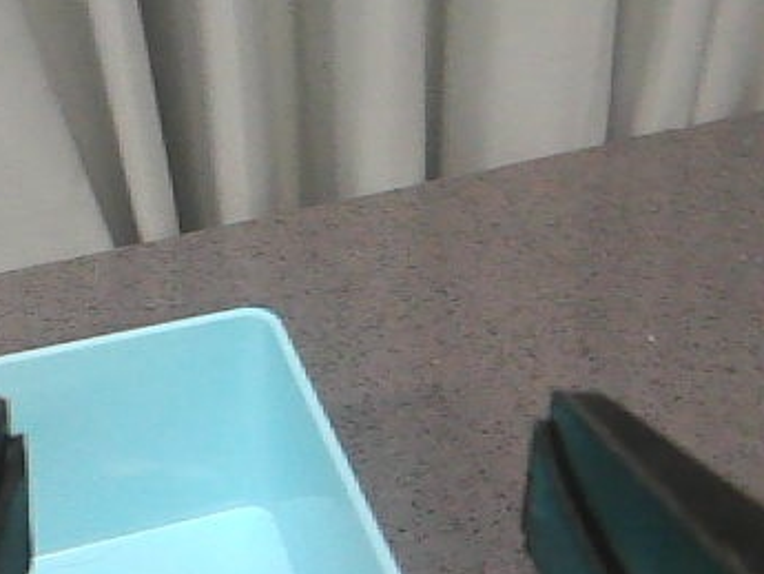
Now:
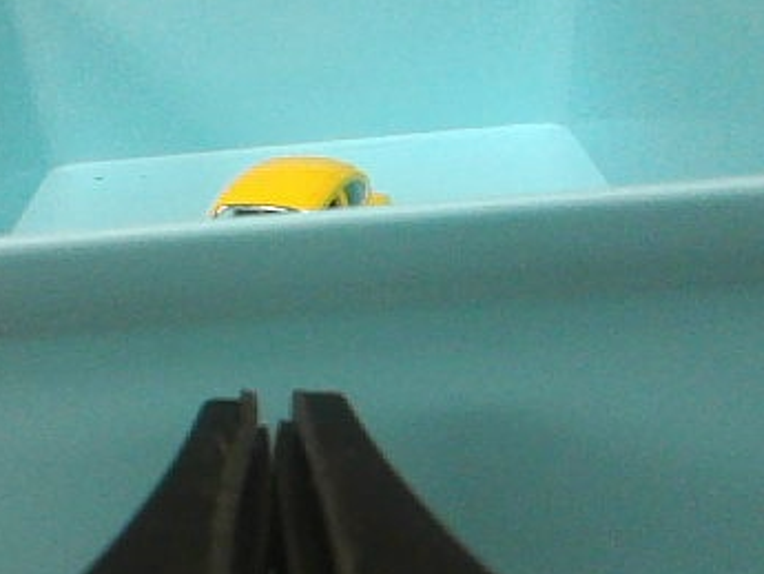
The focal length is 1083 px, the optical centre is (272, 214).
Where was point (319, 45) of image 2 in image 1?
hidden
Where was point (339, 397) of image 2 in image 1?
out of view
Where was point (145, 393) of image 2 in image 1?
out of view
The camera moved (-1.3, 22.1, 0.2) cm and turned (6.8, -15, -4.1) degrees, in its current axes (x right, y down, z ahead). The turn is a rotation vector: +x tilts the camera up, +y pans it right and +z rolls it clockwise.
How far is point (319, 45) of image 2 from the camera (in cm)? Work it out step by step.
Same point in image 1: hidden, so can't triangulate
Depth ≈ 43.1 cm
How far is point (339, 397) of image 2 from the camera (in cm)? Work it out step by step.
Same point in image 1: out of view, so can't triangulate
Depth ≈ 11.8 cm
